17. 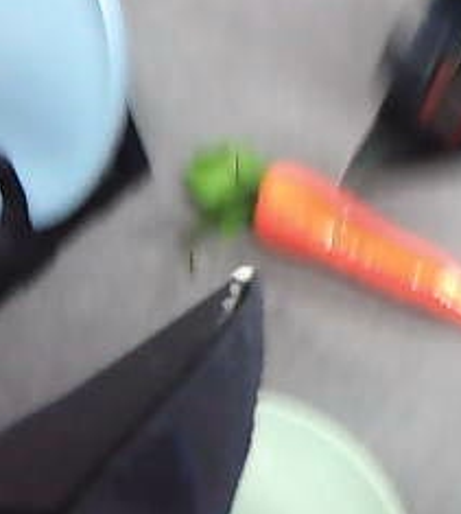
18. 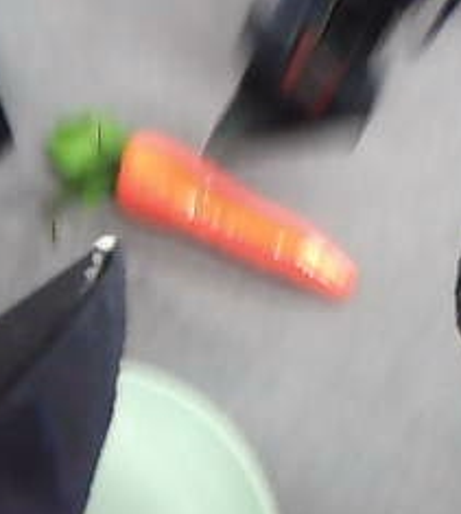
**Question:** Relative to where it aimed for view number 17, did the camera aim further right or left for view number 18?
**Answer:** right

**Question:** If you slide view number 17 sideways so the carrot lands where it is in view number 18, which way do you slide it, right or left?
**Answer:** left

